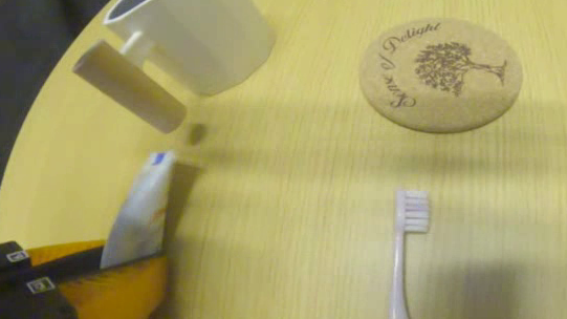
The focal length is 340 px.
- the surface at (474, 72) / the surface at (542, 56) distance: 0.049 metres
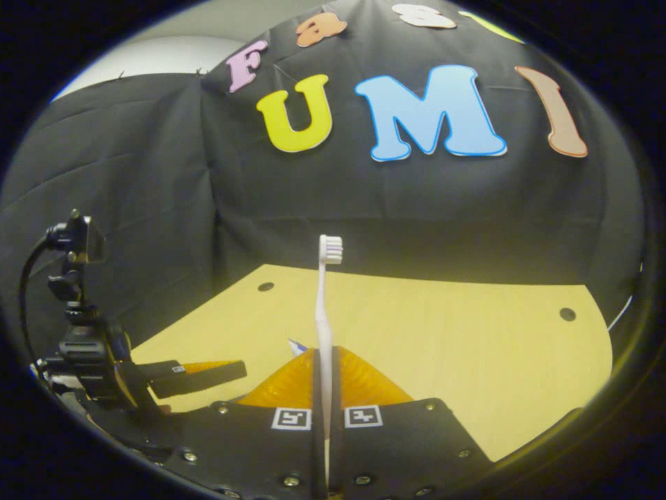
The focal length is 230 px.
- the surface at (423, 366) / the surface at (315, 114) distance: 0.767 metres
